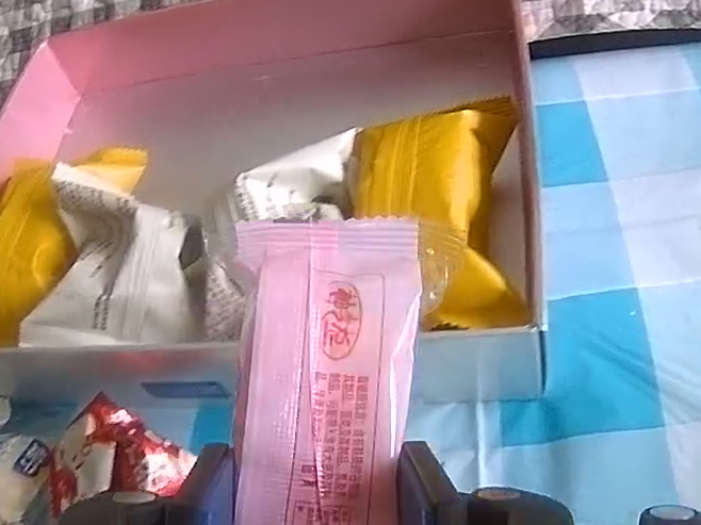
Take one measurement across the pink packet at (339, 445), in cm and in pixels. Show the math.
Actual span: about 2.8 cm
Endpoints: (238, 437), (397, 450)
Span in pixels = sqrt((397 - 238)^2 + (450 - 437)^2) = 160 px
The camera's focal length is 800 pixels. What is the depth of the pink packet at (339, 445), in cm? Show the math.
Depth = focal length * actual span / span in pixels = 800 * 2.8 / 160 = 14.0 cm
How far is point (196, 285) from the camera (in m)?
0.282
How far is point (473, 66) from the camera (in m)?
0.353
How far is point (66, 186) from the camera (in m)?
0.306
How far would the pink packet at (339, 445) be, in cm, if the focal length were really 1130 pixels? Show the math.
Depth = focal length * actual span / span in pixels = 1130 * 2.8 / 160 = 19.8 cm
